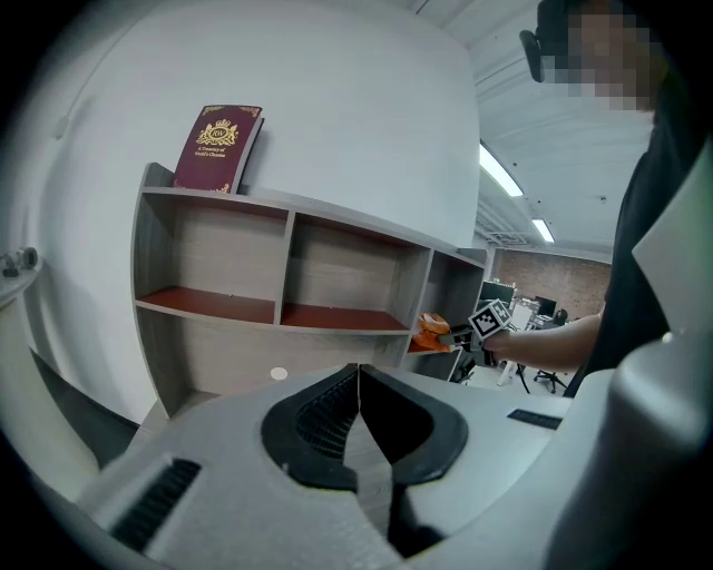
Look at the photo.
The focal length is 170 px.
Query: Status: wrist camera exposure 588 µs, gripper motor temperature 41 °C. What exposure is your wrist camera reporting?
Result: 588 µs
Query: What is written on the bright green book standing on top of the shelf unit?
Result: The book is maroon, not green, and its gold lettering includes "A Treasury of World's Classics".
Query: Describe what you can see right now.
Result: A gripper points toward a mostly empty grey shelf unit with a maroon book standing on top, while a person at the right holds a device with a black-and-white marker near an orange item, with an office in the background.
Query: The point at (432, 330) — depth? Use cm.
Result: Roughly 46.3 cm.
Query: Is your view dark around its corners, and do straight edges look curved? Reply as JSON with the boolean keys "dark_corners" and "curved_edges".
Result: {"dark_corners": true, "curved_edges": true}
